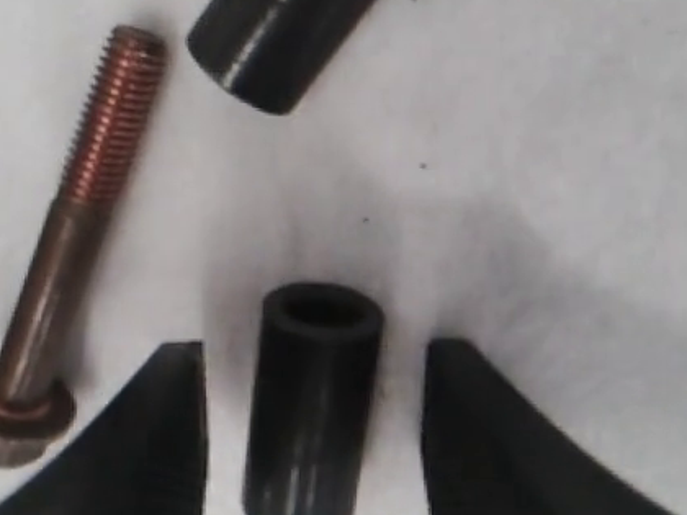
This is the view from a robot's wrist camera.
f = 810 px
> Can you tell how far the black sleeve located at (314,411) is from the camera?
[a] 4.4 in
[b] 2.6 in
a
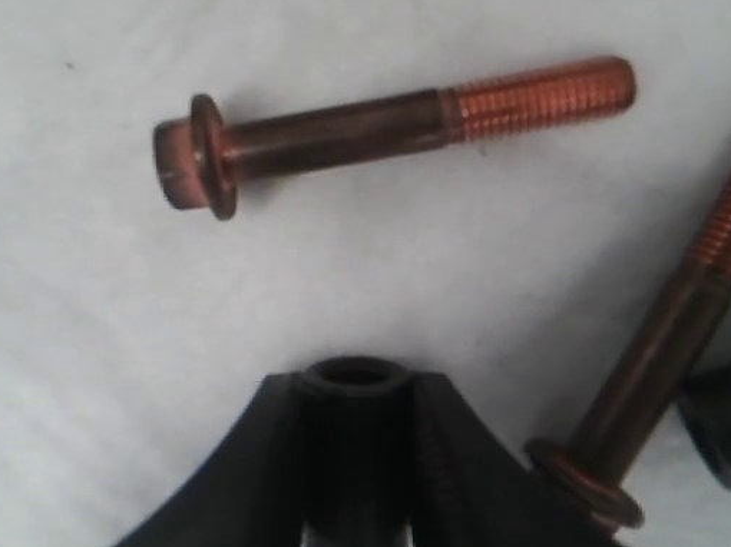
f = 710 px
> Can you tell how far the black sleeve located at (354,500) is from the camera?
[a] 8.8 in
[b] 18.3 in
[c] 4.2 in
c
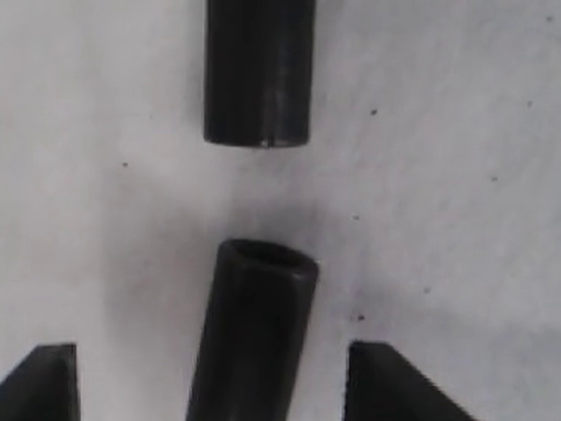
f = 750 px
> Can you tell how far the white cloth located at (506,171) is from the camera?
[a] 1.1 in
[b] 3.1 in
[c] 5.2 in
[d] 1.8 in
c
